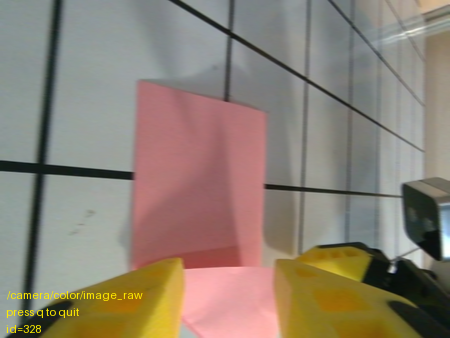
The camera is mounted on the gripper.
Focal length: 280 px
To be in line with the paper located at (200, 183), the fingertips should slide 1.6 cm left.
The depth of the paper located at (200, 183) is 16.7 cm.
